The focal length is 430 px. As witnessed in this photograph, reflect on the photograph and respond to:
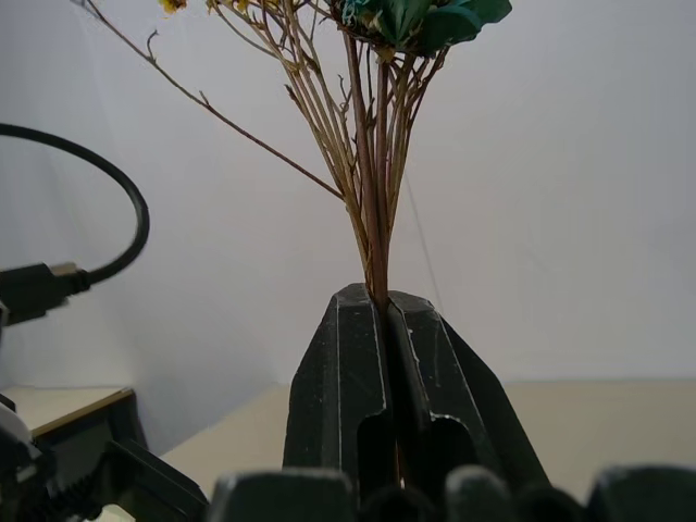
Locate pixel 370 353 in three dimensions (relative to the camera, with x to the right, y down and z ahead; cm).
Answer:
(0.4, 1.4, 6.7)

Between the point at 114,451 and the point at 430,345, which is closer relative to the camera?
the point at 430,345

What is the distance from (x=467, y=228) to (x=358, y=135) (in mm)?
529

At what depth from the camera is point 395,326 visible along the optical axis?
77 mm

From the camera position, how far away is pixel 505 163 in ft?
1.802

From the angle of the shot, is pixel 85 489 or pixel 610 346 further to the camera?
pixel 610 346

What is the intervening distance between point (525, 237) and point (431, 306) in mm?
523

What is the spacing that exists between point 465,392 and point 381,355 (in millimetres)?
14

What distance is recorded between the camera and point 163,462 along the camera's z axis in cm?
16.7

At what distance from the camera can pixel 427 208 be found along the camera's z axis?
62.0cm

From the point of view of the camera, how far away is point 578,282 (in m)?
0.530

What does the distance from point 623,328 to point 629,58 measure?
308 mm

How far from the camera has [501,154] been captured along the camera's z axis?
1.797 ft

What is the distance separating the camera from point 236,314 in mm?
870

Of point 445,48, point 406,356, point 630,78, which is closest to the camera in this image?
point 406,356

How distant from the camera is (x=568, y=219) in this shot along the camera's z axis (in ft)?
1.711

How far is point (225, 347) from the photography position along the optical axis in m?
0.903

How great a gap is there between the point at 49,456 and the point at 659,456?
487 millimetres

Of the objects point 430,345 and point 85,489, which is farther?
point 85,489

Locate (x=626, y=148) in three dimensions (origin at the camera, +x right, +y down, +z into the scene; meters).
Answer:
(0.315, -0.126, 0.474)

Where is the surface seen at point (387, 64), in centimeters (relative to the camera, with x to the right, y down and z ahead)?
(1.0, -4.3, 9.4)

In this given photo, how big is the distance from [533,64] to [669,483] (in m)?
0.542

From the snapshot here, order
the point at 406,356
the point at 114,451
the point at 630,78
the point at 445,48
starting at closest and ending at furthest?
the point at 406,356, the point at 445,48, the point at 114,451, the point at 630,78
